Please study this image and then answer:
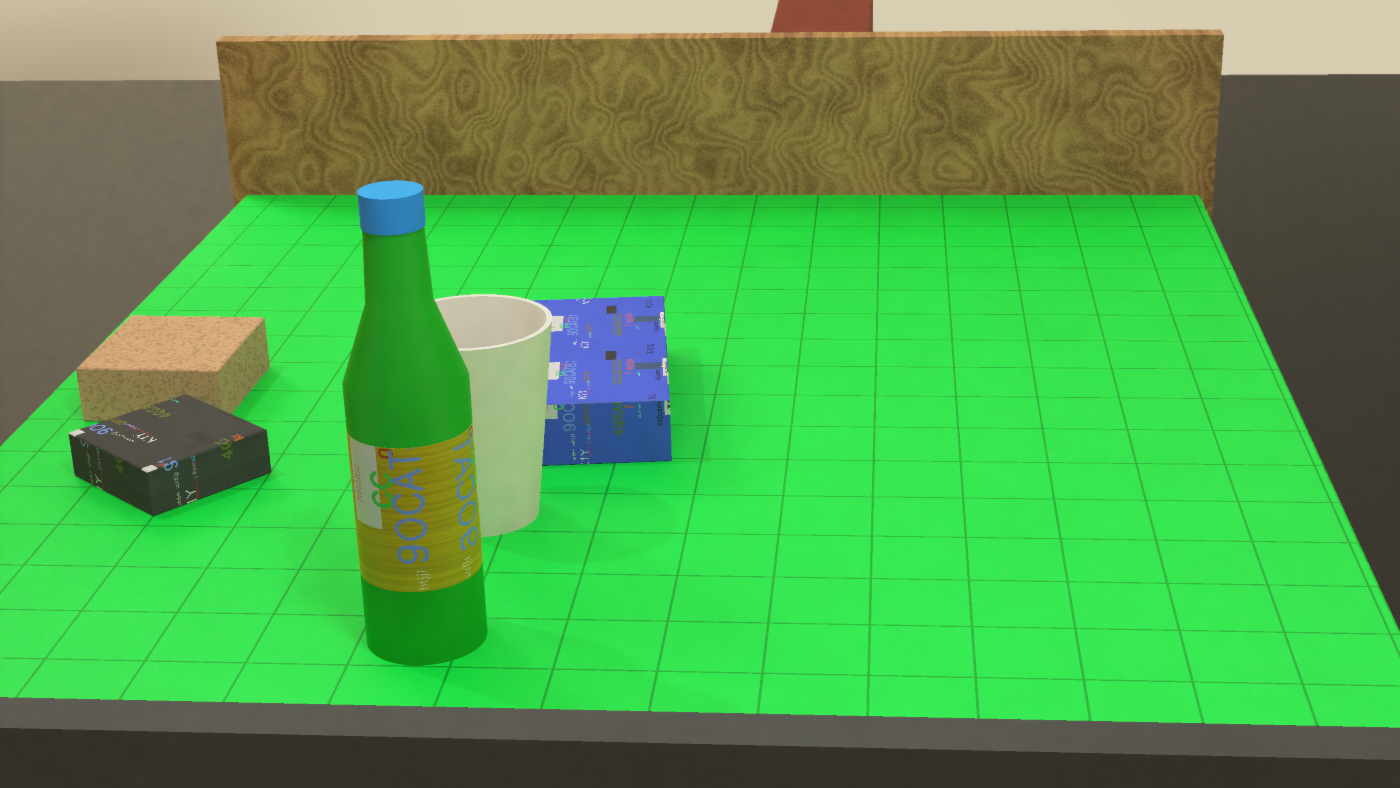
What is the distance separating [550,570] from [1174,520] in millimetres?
341

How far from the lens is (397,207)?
95.8cm

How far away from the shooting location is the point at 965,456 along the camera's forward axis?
48.98 inches

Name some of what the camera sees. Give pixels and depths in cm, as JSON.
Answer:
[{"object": "bottle", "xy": [411, 448], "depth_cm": 98.6}]

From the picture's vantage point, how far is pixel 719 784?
0.695 m

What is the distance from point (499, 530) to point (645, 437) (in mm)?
123

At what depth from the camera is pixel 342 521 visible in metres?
1.183

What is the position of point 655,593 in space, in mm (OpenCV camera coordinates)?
(-23, 103, 1092)

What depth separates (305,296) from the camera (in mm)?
1541

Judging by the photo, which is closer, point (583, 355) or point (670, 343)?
point (583, 355)

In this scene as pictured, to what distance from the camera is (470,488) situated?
1.015 meters

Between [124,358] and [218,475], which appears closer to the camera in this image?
[218,475]

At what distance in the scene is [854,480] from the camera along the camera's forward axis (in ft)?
3.991

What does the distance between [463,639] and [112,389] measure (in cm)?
39.9

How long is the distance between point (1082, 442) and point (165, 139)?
436.3 cm

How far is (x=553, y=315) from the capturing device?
1372 mm

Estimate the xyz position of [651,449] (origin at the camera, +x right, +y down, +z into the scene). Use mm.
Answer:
(-29, 33, 1245)

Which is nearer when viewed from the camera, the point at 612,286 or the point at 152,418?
the point at 152,418
